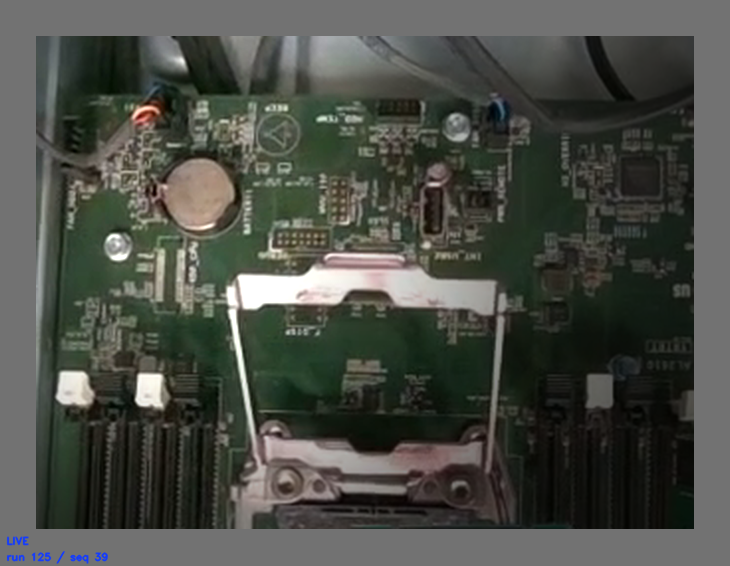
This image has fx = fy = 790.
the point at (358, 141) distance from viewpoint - 8.9 in
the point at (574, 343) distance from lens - 8.4 in
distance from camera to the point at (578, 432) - 8.0 in
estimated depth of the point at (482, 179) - 8.7 in
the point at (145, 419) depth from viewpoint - 8.4 in
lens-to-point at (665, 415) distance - 7.9 in
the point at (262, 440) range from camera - 8.2 in
